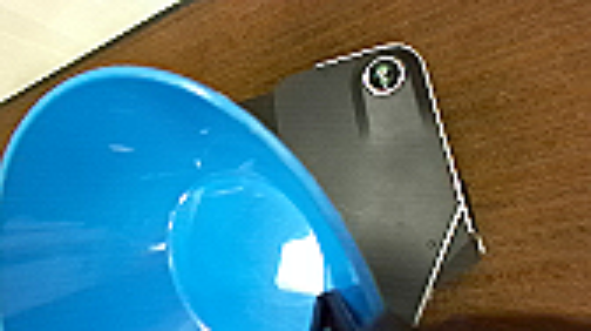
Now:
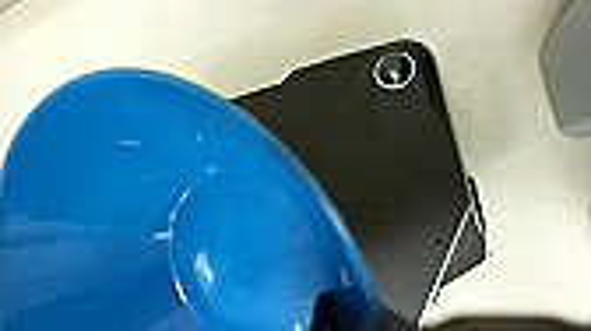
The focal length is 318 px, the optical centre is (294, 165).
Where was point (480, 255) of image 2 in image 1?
[473, 255]
